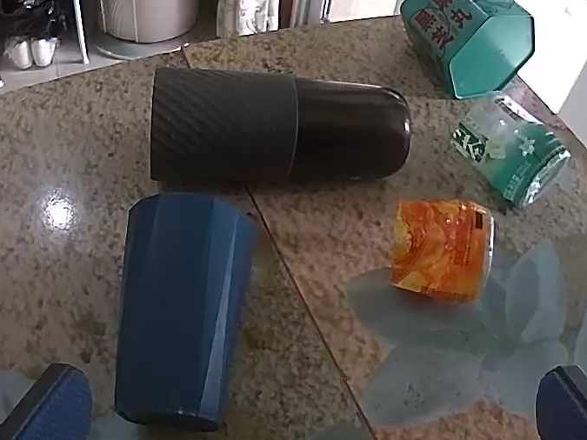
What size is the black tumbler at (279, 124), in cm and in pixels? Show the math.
Real size ≈ 17.3 cm
Opposite edges: (151, 124), (410, 124)
Size in the image = 410 - 151 = 259 px
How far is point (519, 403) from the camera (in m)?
0.31
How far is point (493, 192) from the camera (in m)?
0.42
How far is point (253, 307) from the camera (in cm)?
32.6
